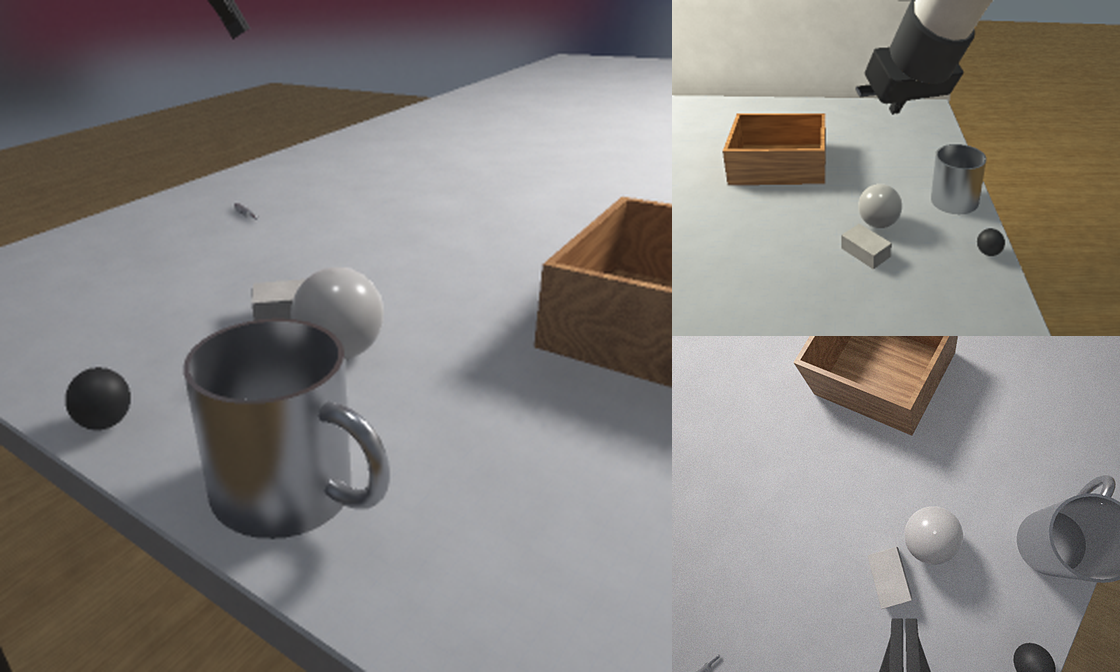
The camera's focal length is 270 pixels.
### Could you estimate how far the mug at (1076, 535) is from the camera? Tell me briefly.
The camera is 0.319 m from the mug at (1076, 535).

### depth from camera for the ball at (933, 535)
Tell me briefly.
I'd say 0.273 m.

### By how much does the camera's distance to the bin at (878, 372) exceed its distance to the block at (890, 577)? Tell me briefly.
0.082 m more distance.

